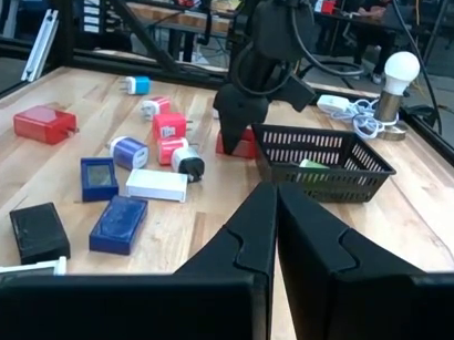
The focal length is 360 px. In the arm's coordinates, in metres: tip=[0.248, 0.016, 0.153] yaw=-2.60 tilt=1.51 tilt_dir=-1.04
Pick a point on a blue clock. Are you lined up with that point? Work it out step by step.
Blue clock: at (99, 182)
Where the gripper would land, going straight down: below the picture
Error right in the picture ≈ -0.148 m
Error up in the picture ≈ 0.230 m
Picture right, in the arm's axes = (cos(yaw), sin(yaw)) = (cos(-2.60), sin(-2.60)) = (-0.857, -0.516)
Picture up, in the arm's axes = (-sin(yaw), cos(yaw)) = (0.516, -0.857)
Move = error right * picture right + error up * picture up = -0.148 * (-0.857, -0.516) + 0.230 * (0.516, -0.857) = (0.246, -0.121) m
Goal = tip + move = (0.248, 0.016) + (0.246, -0.121) = (0.494, -0.105) m
Distance to move = sqrt(0.246^2 + (-0.121)^2) = 0.274 m
Lined up (within 0.02 m)? 0.274 >= 0.02, so no
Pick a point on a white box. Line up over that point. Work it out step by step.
White box: at (155, 185)
Where the gripper would land, going straight down: below the picture
Error right in the picture ≈ -0.092 m
Error up in the picture ≈ 0.237 m
Picture right, in the arm's axes = (cos(yaw), sin(yaw)) = (cos(-2.60), sin(-2.60)) = (-0.857, -0.516)
Picture up, in the arm's axes = (-sin(yaw), cos(yaw)) = (0.516, -0.857)
Move = error right * picture right + error up * picture up = -0.092 * (-0.857, -0.516) + 0.237 * (0.516, -0.857) = (0.201, -0.156) m
Goal = tip + move = (0.248, 0.016) + (0.201, -0.156) = (0.449, -0.140) m
Distance to move = sqrt(0.201^2 + (-0.156)^2) = 0.254 m
Lined up to begin with (within 0.02 m)? 0.254 >= 0.02, so no
